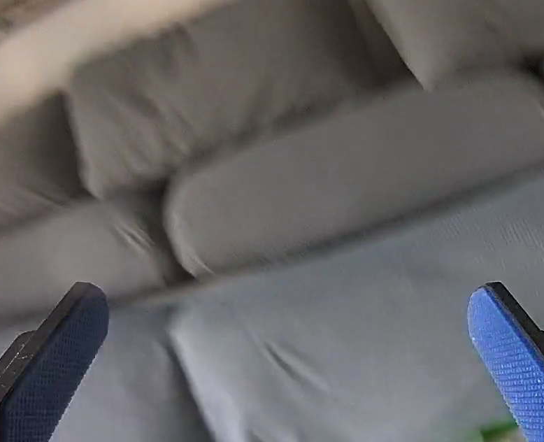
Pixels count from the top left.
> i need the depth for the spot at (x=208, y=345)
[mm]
about 609 mm
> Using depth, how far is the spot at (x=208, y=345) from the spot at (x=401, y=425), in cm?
about 30.2 cm
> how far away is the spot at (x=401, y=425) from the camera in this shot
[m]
about 0.554 m
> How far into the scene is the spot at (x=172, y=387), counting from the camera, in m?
about 0.645 m
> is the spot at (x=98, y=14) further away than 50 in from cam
nope
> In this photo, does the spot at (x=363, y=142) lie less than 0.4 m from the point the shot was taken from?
nope
